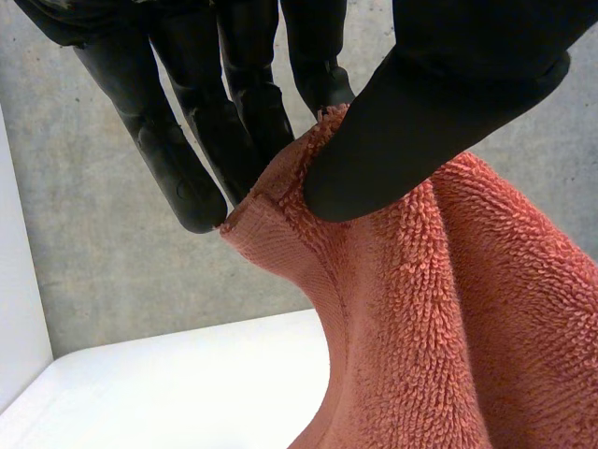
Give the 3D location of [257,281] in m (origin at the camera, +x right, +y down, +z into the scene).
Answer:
(-0.089, 0.112, 0.773)

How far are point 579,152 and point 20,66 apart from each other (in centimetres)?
122.2

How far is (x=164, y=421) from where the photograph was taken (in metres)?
0.469

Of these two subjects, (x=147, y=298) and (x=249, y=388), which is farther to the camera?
(x=147, y=298)

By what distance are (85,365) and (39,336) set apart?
0.337ft

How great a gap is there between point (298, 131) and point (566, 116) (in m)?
0.668

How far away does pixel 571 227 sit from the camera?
3.034 ft

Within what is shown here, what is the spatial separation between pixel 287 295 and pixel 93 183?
17.31 inches

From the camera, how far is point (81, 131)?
67.4 centimetres

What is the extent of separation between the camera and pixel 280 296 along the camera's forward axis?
787mm

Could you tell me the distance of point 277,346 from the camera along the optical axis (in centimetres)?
64.2

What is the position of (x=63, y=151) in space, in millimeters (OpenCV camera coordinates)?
(-437, -141, 671)

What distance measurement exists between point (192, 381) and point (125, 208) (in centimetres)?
35.4

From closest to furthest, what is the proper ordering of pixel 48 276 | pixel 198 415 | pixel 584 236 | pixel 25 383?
pixel 198 415 < pixel 25 383 < pixel 48 276 < pixel 584 236

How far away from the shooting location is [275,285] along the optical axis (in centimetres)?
78.2

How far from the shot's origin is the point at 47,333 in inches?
26.87

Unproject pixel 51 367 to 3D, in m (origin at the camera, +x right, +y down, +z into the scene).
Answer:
(-0.444, 0.250, 0.650)

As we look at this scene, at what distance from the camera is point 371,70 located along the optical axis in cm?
77.3

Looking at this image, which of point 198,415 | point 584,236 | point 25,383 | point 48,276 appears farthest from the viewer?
point 584,236

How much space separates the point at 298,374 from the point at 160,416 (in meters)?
0.196

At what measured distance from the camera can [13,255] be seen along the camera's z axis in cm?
61.8

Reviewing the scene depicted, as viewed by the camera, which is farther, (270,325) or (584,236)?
(584,236)

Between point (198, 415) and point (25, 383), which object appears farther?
point (25, 383)
